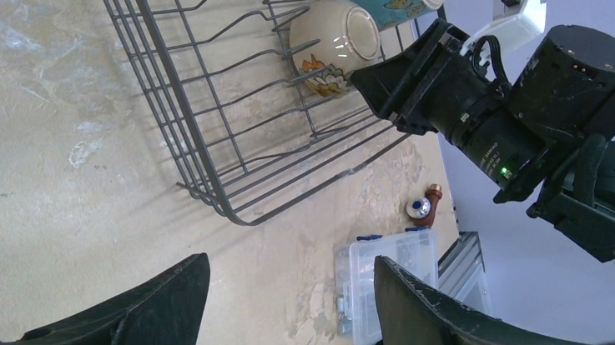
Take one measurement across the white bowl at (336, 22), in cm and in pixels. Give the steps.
Physical span ~ 10.4 cm
Edge pixels: (297, 67), (374, 22)
Apparent span = sqrt((374 - 297)**2 + (67 - 22)**2) = 89 px
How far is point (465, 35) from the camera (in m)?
0.297
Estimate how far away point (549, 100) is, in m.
0.241
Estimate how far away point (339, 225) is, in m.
0.492
